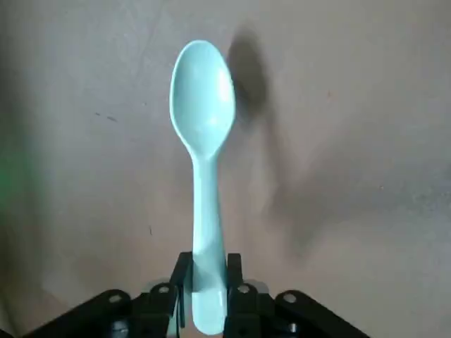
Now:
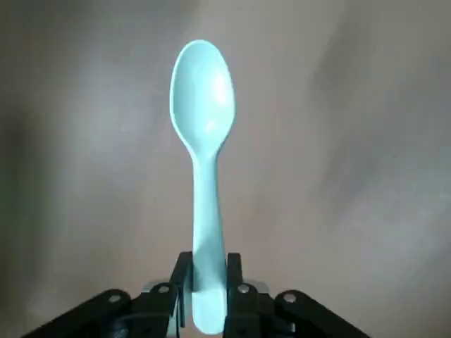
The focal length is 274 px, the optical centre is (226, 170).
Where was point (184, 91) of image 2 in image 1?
moved
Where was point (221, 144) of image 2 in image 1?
moved
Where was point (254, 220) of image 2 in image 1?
[330, 207]
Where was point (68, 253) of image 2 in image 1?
[58, 233]
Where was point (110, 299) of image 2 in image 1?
on the gripper
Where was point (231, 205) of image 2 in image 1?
[288, 179]
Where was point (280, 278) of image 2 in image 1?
[365, 303]
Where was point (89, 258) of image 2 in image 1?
[84, 242]
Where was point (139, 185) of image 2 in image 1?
[132, 142]
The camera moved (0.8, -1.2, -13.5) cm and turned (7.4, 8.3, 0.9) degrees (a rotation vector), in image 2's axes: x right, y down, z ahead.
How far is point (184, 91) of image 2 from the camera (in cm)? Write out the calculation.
Same point in image 1: it moved, so can't triangulate
Estimated depth: about 14.3 cm
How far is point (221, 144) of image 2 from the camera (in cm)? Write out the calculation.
Same point in image 1: it moved, so can't triangulate
Estimated depth: about 14.4 cm
